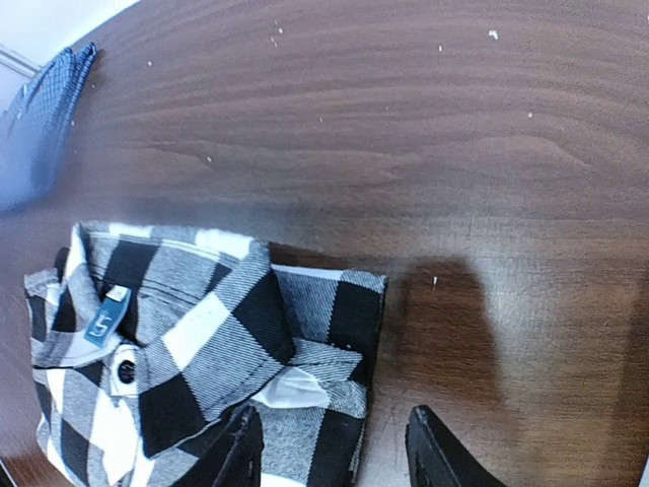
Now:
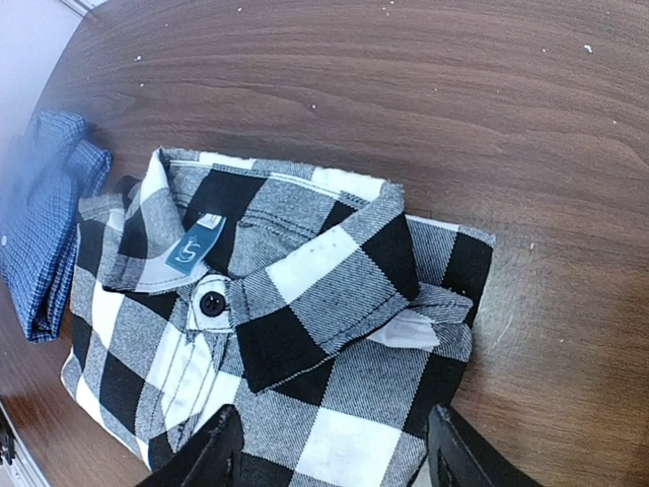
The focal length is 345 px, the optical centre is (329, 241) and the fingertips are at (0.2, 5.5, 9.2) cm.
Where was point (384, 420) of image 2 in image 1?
[289, 475]
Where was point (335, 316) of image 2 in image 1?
[218, 381]
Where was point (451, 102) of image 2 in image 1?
[338, 131]
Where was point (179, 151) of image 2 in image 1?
[95, 223]
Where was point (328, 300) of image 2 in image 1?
[210, 367]
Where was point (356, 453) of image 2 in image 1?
out of view
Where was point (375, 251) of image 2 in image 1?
[245, 316]
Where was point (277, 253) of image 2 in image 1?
[172, 320]
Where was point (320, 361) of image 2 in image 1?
[203, 428]
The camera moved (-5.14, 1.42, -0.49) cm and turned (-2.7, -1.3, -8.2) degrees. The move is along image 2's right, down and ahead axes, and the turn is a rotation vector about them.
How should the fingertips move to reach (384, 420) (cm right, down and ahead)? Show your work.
In image 1: (289, 475)
Lens distortion: too large to triangulate
Estimated depth ~ 12.9 cm
Right of the camera ~ 2.3 cm
Down from the camera ~ 7.4 cm
From the fingertips = (right, down, depth) - fingertips = (2.3, 7.4, 12.9) - (0.2, 5.5, 9.2) = (2.1, 1.9, 3.7) cm
If I closed now, would that point be between the fingertips? no
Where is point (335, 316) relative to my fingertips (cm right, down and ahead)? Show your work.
In image 1: (218, 381)
Lens distortion: too large to triangulate
Estimated depth ~ 13.5 cm
Right of the camera = (x - centre x) * depth / focal length = (335 - 329) * 13.5 / 345 = 0.2 cm
Down from the camera = (y - centre y) * depth / focal length = (316 - 241) * 13.5 / 345 = 2.9 cm
From the fingertips = (right, down, depth) - fingertips = (0.2, 2.9, 13.5) - (0.2, 5.5, 9.2) = (0.0, -2.6, 4.3) cm
If I closed now, would that point be between the fingertips? no
